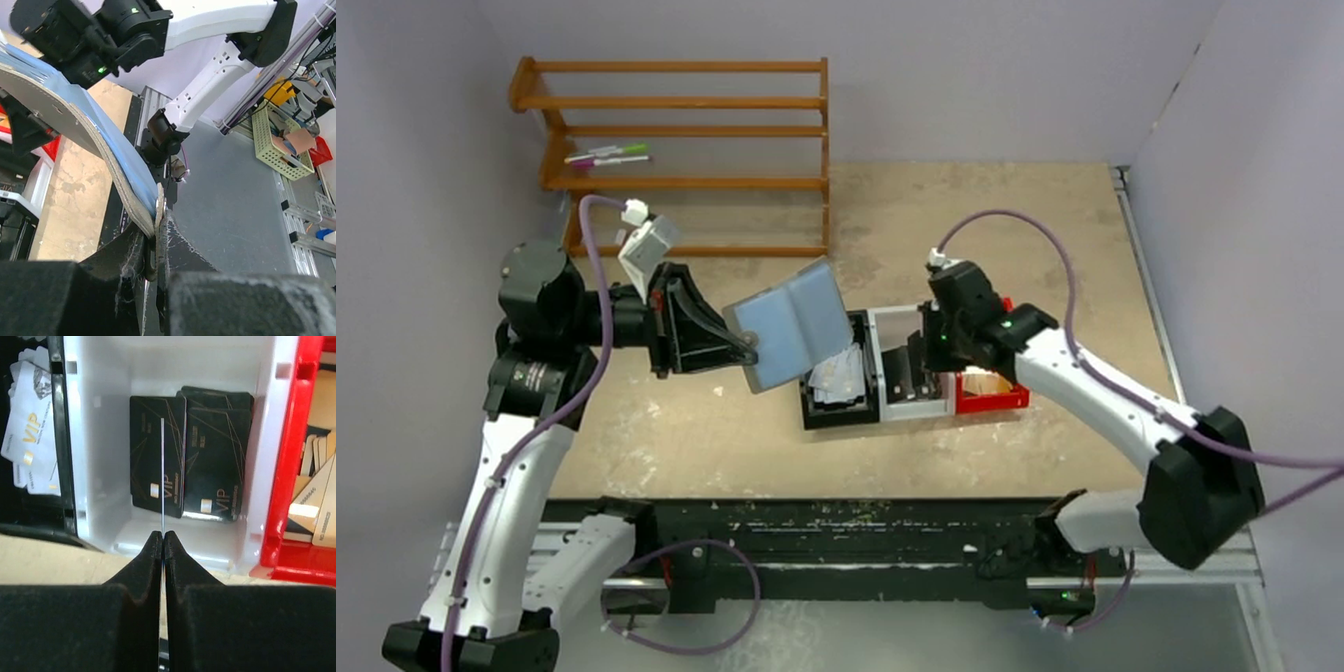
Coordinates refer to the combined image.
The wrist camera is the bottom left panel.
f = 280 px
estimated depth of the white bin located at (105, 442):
0.19 m
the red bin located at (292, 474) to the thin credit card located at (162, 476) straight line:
0.10 m
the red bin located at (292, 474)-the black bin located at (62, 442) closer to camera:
the red bin
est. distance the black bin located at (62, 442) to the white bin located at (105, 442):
0.03 m
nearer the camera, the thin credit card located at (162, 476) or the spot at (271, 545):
the spot at (271, 545)
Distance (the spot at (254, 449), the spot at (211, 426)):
0.05 m
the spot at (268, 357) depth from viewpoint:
0.14 m
